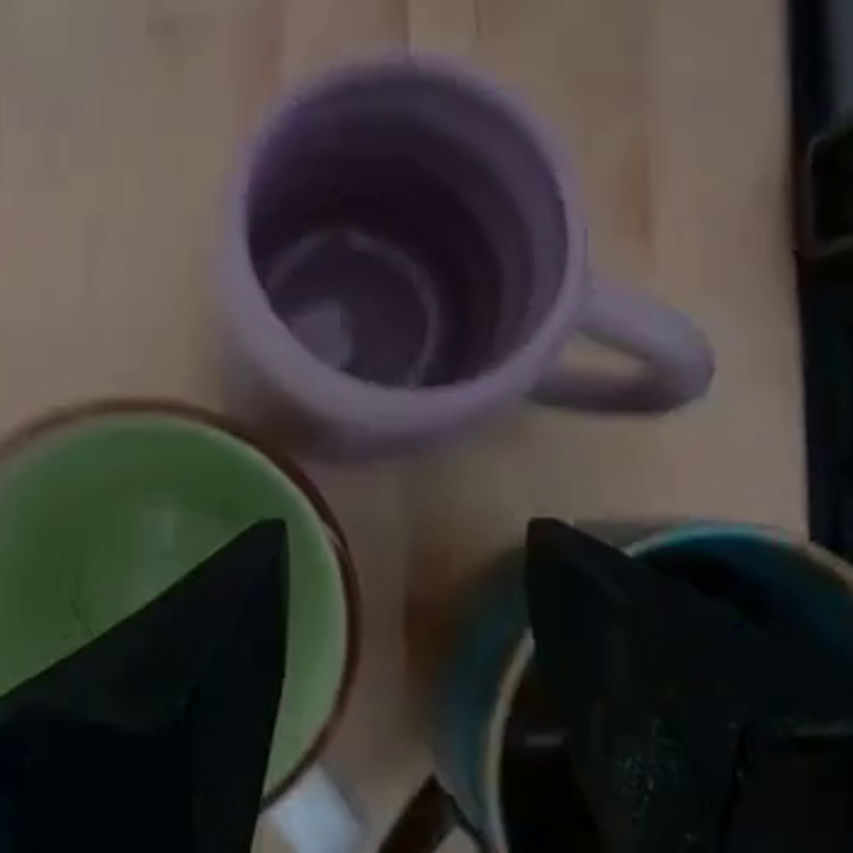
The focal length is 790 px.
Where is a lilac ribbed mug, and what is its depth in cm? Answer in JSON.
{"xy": [414, 292], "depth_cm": 25.8}
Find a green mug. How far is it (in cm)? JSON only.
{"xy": [100, 501], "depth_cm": 16.5}
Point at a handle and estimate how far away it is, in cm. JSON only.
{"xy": [628, 322], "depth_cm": 18.1}
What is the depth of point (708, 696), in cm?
6.3
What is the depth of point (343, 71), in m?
0.168
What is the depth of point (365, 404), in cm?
16.4
